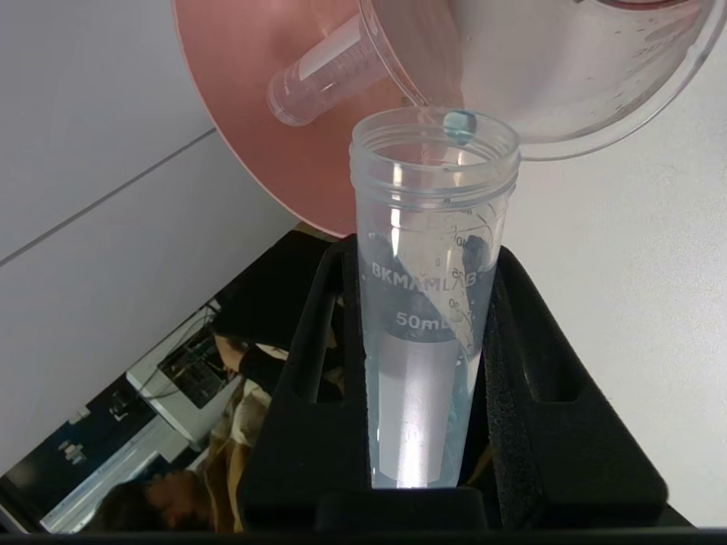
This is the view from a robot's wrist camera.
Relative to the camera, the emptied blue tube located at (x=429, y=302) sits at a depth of 103 mm.
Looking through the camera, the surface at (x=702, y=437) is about 296 mm away.
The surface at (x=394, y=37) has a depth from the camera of 154 mm.
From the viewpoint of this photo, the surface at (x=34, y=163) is 304 mm away.
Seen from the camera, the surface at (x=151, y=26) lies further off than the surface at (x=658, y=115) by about 108 mm.
